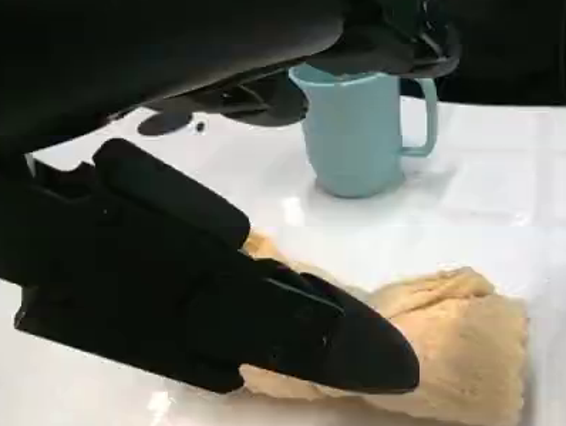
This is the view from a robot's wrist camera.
**Question:** Depth estimate for the towel at (445,336), please. [cm] Roughly is fine.
**Answer:** approx. 24 centimeters

**Question:** Please tell me whether the spot at (498,368) or the spot at (370,133) is farther from the camera.
**Answer:** the spot at (370,133)

**Question:** Is the spot at (504,121) or is the spot at (381,80) the farther one from the camera?
**Answer:** the spot at (504,121)

**Question:** Where along the depth axis is the spot at (421,248), counting from the camera? [cm] Roughly is fine.
**Answer:** approx. 37 centimeters

